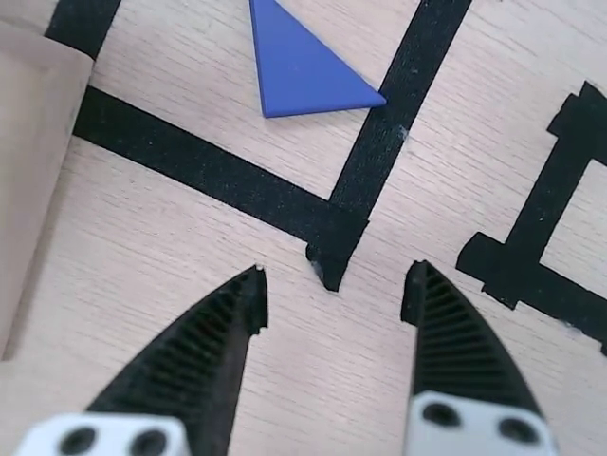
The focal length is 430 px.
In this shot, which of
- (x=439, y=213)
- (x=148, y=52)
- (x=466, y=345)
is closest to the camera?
(x=466, y=345)

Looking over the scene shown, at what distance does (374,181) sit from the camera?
0.18m

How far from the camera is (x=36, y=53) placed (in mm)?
155

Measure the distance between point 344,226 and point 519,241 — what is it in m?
0.08

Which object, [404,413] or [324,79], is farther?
[404,413]

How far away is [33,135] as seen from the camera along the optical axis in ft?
0.52

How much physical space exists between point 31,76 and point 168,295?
0.309 ft

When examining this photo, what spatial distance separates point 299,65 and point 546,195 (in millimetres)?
120

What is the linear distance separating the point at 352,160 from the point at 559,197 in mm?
93

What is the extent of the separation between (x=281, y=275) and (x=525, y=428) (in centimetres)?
11.5

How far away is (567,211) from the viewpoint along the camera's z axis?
18.9cm

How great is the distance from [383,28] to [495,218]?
0.09 m

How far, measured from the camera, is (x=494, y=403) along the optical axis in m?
0.08

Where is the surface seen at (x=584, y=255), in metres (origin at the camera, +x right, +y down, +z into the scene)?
(0.127, 0.015, 0.193)

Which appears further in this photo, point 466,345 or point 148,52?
point 148,52

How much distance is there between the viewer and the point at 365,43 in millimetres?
169

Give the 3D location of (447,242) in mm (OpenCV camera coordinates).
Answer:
(63, 9, 184)

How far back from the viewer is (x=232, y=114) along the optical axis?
0.17 m

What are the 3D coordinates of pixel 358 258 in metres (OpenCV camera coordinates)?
(0.025, 0.015, 0.179)

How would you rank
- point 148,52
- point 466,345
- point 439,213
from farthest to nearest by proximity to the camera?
1. point 439,213
2. point 148,52
3. point 466,345

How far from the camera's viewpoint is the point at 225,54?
0.16m

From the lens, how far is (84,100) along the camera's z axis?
0.16 metres

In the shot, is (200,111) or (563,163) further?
(563,163)
